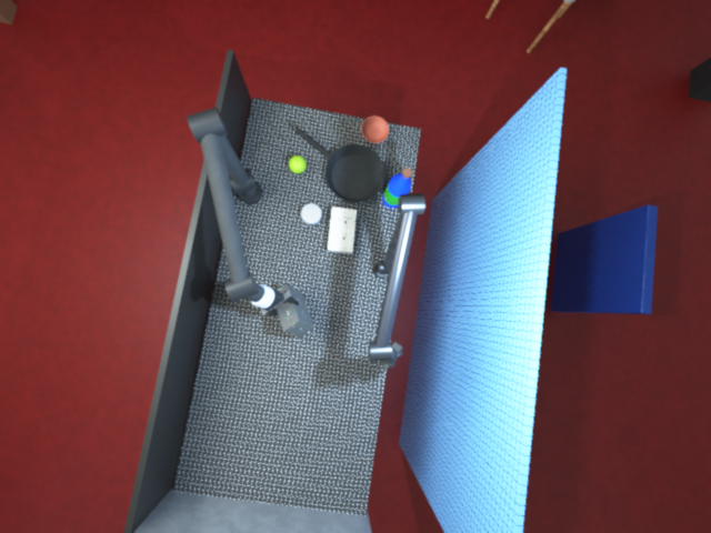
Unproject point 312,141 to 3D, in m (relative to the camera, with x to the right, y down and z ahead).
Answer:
(-0.167, -0.488, 1.445)

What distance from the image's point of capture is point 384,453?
2.258m

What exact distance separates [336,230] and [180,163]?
4.904 ft

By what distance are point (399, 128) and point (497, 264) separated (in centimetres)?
69.4

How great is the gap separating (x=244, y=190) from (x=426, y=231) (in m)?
1.400

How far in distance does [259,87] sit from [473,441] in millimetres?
2383

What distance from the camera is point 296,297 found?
52.51 inches

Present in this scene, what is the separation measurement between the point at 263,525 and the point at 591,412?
85.04 inches

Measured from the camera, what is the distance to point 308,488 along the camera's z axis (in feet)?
4.475

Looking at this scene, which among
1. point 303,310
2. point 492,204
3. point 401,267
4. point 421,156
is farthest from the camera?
point 421,156

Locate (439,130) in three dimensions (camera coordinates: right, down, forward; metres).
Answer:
(0.569, -0.923, 2.511)

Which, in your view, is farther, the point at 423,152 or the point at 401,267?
the point at 423,152

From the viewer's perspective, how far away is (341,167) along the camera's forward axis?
1501 millimetres

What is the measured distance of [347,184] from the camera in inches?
58.86

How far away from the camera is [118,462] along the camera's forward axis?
2145 mm

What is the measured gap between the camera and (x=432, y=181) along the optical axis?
97.19 inches

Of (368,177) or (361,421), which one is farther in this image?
(368,177)

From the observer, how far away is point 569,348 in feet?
7.918

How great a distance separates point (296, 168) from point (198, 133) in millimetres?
518

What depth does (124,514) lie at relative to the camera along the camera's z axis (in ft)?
6.948

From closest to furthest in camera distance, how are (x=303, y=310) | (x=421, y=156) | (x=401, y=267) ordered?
(x=401, y=267), (x=303, y=310), (x=421, y=156)

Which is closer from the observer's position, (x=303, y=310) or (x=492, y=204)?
(x=303, y=310)

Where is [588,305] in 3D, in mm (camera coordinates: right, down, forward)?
(1311, 222, 2085)
